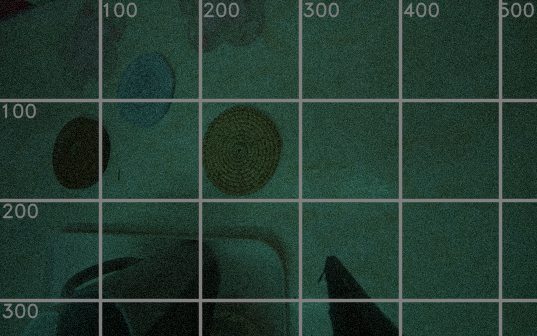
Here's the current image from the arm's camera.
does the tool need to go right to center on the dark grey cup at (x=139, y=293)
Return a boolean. false
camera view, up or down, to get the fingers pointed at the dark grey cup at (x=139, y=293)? down
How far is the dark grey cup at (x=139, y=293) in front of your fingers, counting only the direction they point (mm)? 25mm
